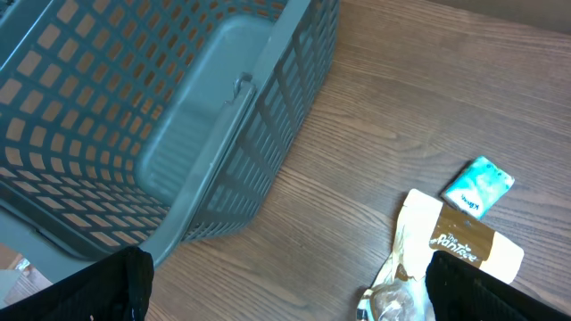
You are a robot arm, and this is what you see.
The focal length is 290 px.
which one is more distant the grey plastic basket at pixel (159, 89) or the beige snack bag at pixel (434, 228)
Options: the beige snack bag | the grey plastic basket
the grey plastic basket
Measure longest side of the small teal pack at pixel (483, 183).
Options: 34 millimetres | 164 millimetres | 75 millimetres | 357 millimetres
75 millimetres
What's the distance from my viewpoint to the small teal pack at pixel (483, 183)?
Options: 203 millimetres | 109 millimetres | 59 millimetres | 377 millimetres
377 millimetres
